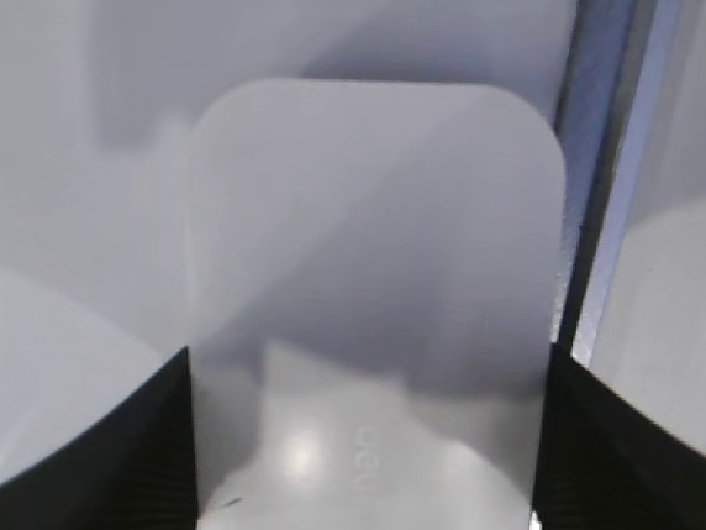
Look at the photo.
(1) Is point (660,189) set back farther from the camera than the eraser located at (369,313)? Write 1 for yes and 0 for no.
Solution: 1
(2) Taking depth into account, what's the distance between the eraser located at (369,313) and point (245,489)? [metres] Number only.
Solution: 0.040
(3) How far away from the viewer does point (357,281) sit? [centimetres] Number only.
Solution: 10.2
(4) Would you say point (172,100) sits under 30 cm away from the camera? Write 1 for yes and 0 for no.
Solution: 1
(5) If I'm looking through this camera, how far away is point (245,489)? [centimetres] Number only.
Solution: 11.0
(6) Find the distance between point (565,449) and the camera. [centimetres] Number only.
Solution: 9.7
